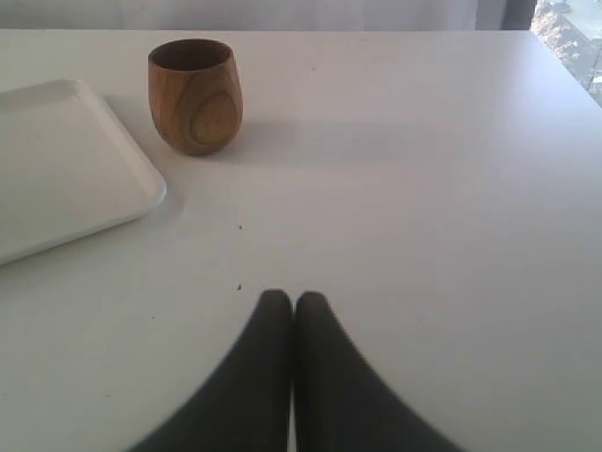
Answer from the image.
<question>How far off is the spot at pixel [108, 320] from the spot at pixel [44, 66] in m?</question>
<answer>0.428 m</answer>
<question>Depth order question: does the spot at pixel [529, 1] come after the spot at pixel [435, 342] going away from the camera? (Y/N)</question>
<answer>Y</answer>
<question>Depth order question: does the spot at pixel [380, 310] come after the spot at pixel [44, 66] going away from the camera? (Y/N)</question>
<answer>N</answer>
<question>Need the farther of the spot at pixel [108, 320] and the spot at pixel [428, 413] from the camera.</question>
<answer>the spot at pixel [108, 320]</answer>
<question>Could you estimate how far the spot at pixel [318, 261] is from the camera in m?</question>
<answer>0.383 m</answer>
<question>How far do you reckon the spot at pixel [529, 1] is from the spot at pixel [380, 310] in m?</question>
<answer>0.757 m</answer>
